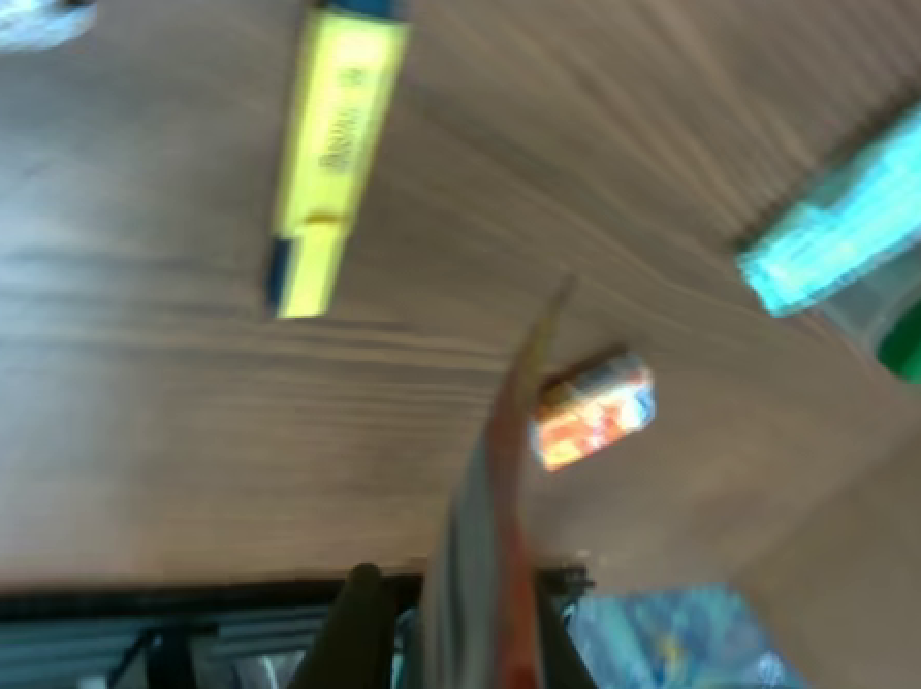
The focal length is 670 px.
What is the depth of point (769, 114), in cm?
30.7
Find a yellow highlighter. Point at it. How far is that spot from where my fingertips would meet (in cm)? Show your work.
Where the fingertips would meet: at (422, 597), depth ≈ 9.5 cm
Yellow highlighter: at (356, 31), depth ≈ 19.0 cm
Ahead = object depth − fingertip depth = 19.0 − 9.5 = 9.5 cm
Right of the fingertips ≈ -2.0 cm
Down from the fingertips ≈ -12.7 cm
Straight-line distance = √(ahead² + right² + down²) = √(9.5² + (-2.0)² + (-12.7)²) = 16.0 cm
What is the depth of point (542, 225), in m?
0.296
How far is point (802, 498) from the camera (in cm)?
79.9
